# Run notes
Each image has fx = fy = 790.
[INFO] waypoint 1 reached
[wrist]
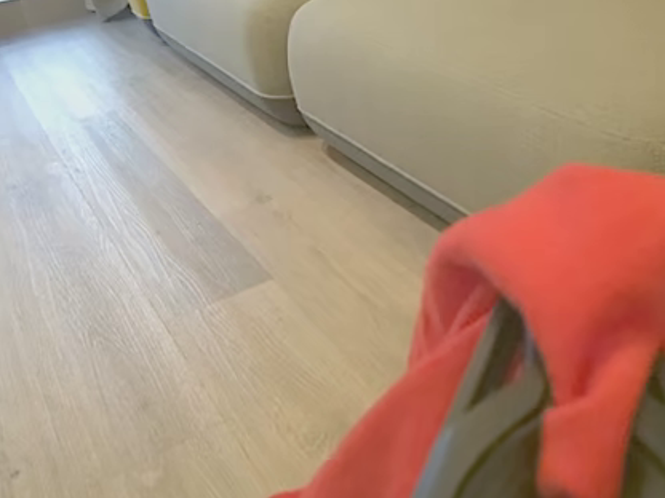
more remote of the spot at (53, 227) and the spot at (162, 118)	the spot at (162, 118)
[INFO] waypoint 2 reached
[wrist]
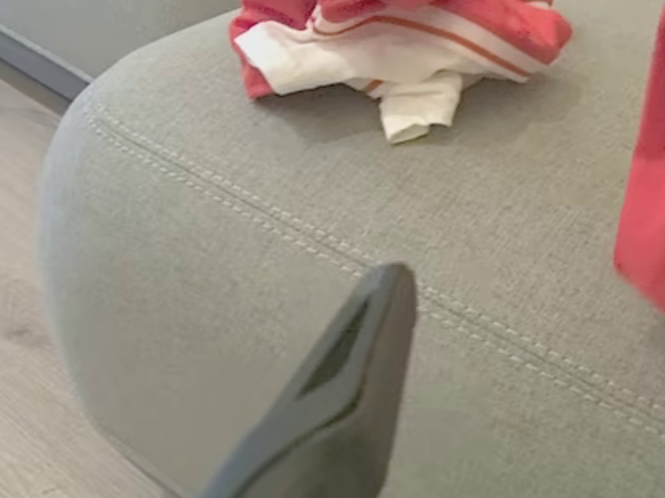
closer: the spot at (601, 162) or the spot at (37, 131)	the spot at (601, 162)
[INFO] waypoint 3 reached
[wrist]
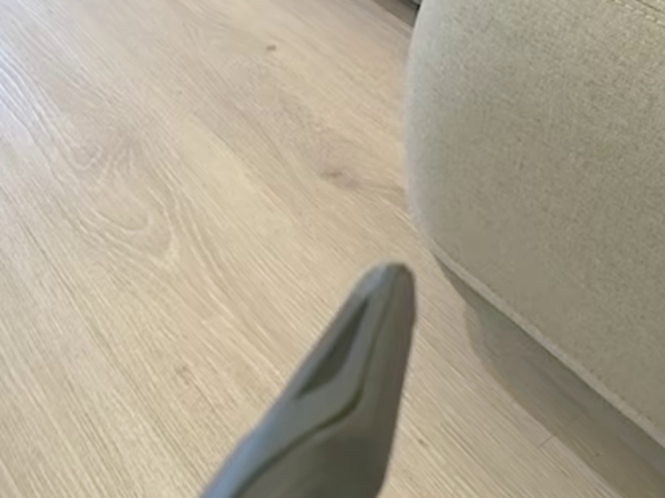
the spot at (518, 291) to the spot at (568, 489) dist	0.16 metres
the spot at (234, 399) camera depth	0.62 metres
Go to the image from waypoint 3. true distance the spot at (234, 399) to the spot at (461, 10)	0.34 metres
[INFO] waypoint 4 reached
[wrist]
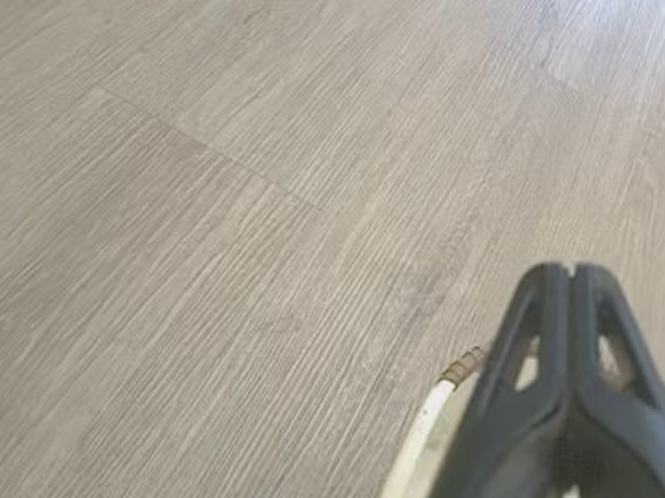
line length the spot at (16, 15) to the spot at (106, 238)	0.21 metres
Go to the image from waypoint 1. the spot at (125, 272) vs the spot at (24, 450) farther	the spot at (125, 272)
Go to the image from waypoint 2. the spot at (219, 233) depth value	0.40 metres
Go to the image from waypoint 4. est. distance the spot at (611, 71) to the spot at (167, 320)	0.56 metres
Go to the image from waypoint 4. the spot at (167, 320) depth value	0.57 metres
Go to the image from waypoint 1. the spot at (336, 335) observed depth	1.24 metres
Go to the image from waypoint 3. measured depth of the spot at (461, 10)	0.42 metres
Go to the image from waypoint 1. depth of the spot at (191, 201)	1.79 metres
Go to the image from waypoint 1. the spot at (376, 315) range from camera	1.27 metres
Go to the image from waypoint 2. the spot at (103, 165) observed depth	0.45 metres
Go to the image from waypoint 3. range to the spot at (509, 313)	0.48 metres
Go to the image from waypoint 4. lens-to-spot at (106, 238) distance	0.60 metres
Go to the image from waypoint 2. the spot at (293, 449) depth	0.09 metres
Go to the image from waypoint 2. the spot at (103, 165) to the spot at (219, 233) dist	0.09 metres
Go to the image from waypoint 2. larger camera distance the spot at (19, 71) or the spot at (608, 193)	the spot at (19, 71)
